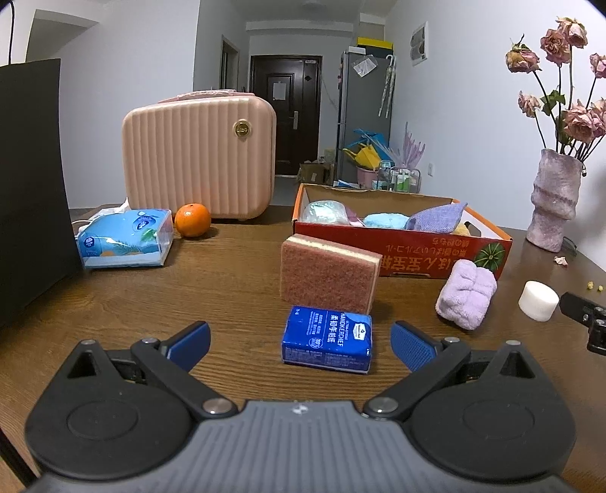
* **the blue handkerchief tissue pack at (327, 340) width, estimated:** 7.4 cm
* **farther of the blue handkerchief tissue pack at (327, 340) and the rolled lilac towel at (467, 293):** The rolled lilac towel
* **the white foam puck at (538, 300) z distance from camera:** 27.0 cm
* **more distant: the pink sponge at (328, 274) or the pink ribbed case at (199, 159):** The pink ribbed case
